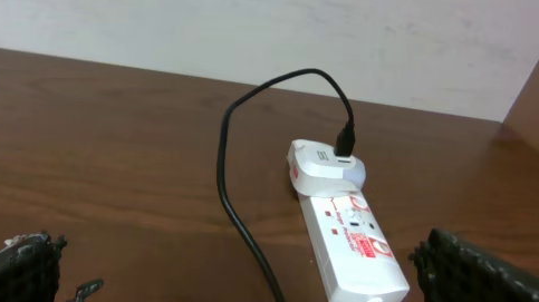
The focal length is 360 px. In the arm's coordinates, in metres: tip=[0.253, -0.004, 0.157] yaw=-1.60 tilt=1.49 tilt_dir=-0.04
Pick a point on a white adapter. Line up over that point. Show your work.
White adapter: pixel (328, 175)
Going straight down, the gripper lands: below the image
Offset right in the image ≈ 0.104 m
Offset up in the image ≈ 0.211 m
Image right, in the arm's axes = (cos(yaw), sin(yaw)) = (cos(-1.60), sin(-1.60)) = (-0.029, -1.000)
Image up, in the arm's axes = (-sin(yaw), cos(yaw)) = (1.000, -0.029)
Move = offset right × image right + offset up × image up = 0.104 × (-0.029, -1.000) + 0.211 × (1.000, -0.029) = (0.208, -0.110) m
Target = tip + move = (0.253, -0.004) + (0.208, -0.110) = (0.461, -0.114) m
Distance to move = √(0.208² + (-0.110)²) = 0.235 m
Lined up to begin with (within 0.02 m)? 0.235 ≥ 0.02, so no
